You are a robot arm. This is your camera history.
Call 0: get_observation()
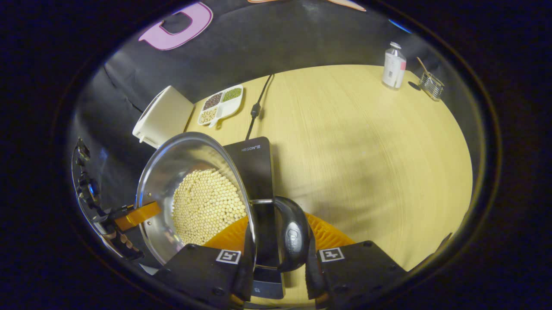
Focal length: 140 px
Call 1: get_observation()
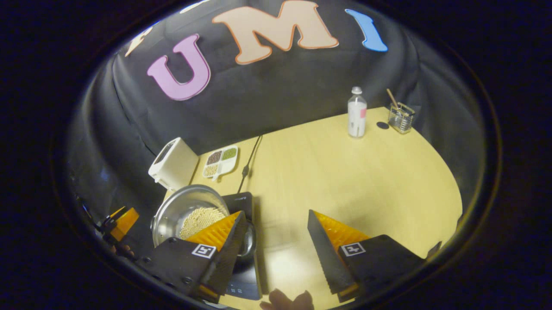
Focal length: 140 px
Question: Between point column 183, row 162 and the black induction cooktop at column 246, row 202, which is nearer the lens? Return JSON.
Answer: {"result": "black induction cooktop at column 246, row 202"}

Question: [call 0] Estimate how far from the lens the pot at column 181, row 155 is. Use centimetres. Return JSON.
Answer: {"result_cm": 19.9}

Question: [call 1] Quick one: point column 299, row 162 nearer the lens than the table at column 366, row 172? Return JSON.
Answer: {"result": false}

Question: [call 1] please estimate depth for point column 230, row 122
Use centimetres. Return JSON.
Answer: {"result_cm": 55.4}

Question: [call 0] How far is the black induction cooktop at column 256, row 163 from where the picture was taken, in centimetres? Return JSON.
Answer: {"result_cm": 21.1}

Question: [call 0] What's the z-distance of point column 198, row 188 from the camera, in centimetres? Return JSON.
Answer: {"result_cm": 21.3}

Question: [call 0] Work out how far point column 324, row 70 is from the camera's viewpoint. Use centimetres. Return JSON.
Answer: {"result_cm": 35.6}

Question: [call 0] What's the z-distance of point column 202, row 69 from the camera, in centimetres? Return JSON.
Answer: {"result_cm": 33.8}

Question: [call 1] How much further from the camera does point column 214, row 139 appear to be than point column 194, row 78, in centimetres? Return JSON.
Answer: {"result_cm": 24.1}

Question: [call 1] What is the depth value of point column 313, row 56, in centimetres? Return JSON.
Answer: {"result_cm": 35.0}

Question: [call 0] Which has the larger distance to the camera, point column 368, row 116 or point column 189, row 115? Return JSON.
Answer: {"result": "point column 189, row 115"}

